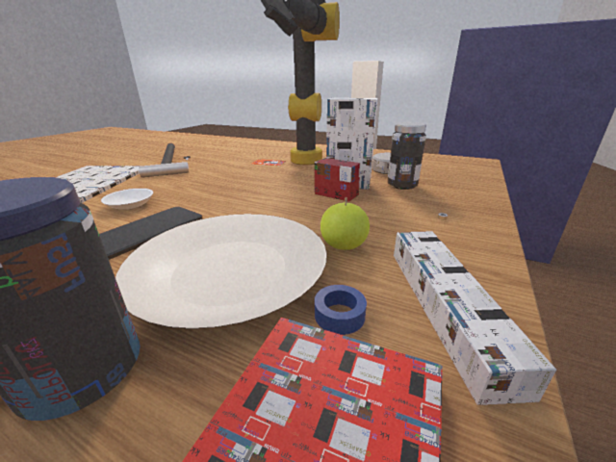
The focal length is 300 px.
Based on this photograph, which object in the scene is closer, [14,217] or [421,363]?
[14,217]

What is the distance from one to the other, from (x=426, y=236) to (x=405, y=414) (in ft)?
0.73

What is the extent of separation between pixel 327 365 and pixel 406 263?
17.0 centimetres

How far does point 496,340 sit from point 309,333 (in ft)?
0.47

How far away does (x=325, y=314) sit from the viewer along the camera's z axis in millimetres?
273

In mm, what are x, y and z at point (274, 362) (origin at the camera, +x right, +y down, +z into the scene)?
(-25, 100, 227)

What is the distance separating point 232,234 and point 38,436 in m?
0.28

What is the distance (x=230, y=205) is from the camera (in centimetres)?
56.0

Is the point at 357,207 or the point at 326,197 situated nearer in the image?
the point at 357,207

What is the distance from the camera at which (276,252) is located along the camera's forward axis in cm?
39.9

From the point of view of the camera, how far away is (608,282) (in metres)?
1.32

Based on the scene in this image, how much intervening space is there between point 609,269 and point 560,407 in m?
1.72

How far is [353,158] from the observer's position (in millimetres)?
605

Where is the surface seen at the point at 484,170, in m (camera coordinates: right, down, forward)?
(0.436, -0.148, 0.738)

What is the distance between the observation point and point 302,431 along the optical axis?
0.18 metres

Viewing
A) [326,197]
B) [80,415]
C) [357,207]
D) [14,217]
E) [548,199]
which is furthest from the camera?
[548,199]

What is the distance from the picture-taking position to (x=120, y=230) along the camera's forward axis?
45.4 centimetres

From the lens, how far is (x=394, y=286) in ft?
1.11

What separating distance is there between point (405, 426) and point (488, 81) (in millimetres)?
1495

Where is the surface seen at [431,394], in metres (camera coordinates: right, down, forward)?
(0.084, 0.111, 0.203)

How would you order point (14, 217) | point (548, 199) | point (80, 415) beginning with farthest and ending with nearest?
point (548, 199)
point (80, 415)
point (14, 217)

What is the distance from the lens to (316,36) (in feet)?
2.16
